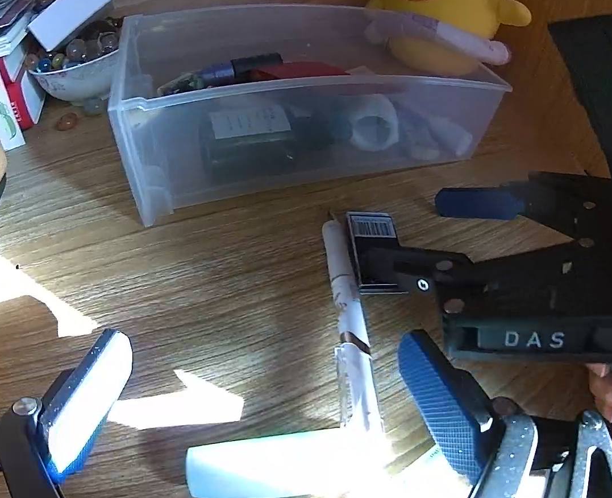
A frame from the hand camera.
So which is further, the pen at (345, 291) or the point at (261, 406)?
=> the pen at (345, 291)
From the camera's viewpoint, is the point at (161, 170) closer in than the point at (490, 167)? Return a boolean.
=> true
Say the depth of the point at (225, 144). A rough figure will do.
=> ~164 mm
